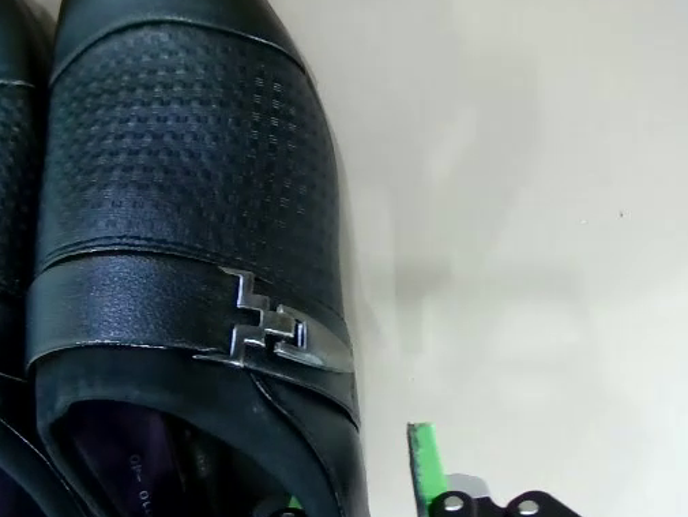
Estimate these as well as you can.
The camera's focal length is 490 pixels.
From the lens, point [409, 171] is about 0.175 m away.
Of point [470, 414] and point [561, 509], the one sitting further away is point [470, 414].
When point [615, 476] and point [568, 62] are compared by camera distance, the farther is point [615, 476].
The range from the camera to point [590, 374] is 0.183 m.
